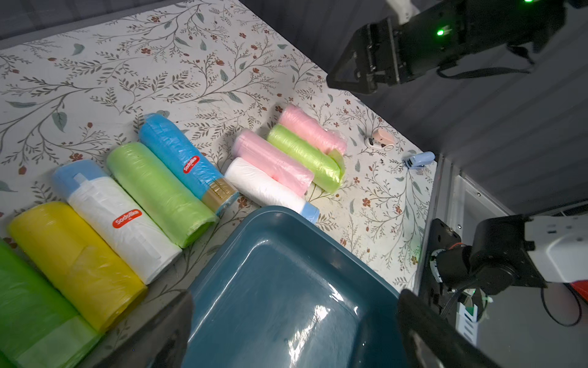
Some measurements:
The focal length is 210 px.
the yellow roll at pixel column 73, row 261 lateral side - Left
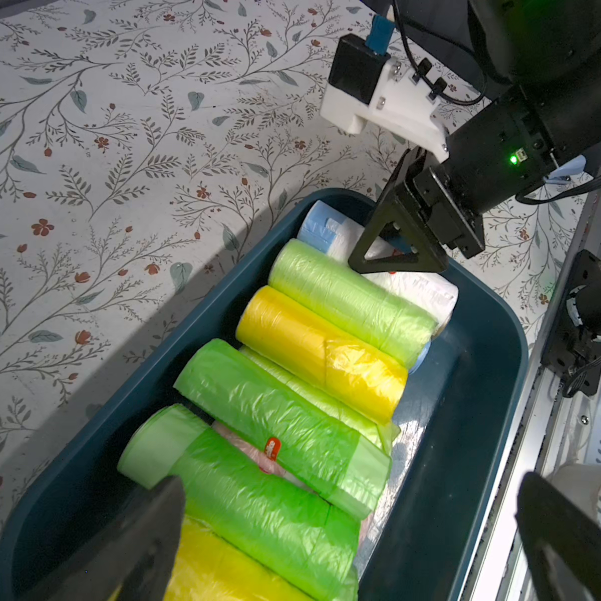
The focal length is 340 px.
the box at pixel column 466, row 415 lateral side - Right
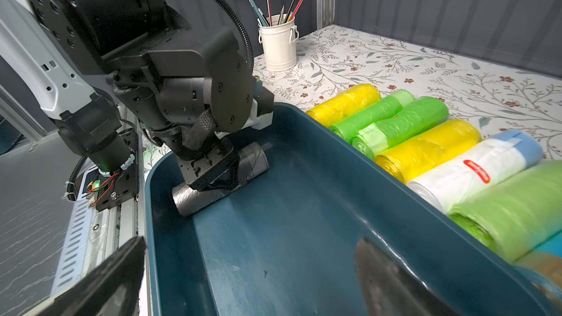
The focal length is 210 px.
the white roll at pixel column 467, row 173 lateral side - Right
